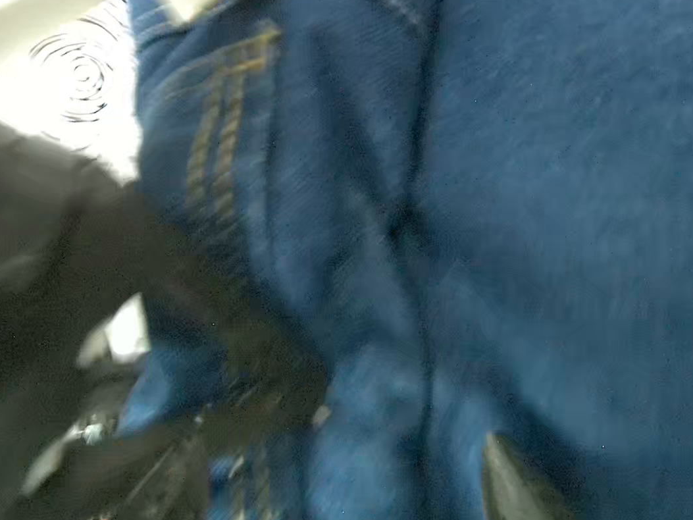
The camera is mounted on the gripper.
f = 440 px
> The denim, left of the hand or right of it?
right
> vertical distance from gripper axis to the denim (gripper frame)?
6.0 cm up
> camera to the denim distance pls
9.1 cm
